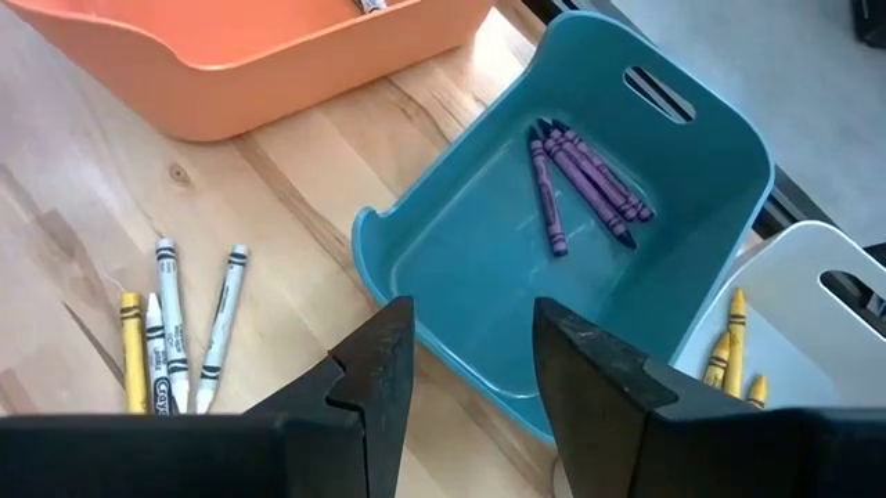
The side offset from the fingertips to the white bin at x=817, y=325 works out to 213 mm right.
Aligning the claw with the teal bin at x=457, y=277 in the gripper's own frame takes 1 mm left and 54 mm down.
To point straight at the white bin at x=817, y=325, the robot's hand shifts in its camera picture down.
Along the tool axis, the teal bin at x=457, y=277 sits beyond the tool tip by 147 mm.
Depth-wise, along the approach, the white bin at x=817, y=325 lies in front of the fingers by 136 mm.
